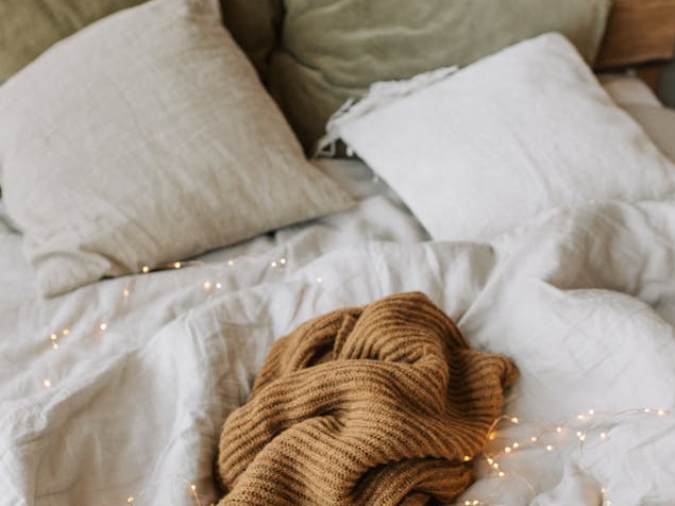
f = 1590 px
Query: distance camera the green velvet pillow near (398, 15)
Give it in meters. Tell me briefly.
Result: The depth of the green velvet pillow near (398, 15) is 2.37m.
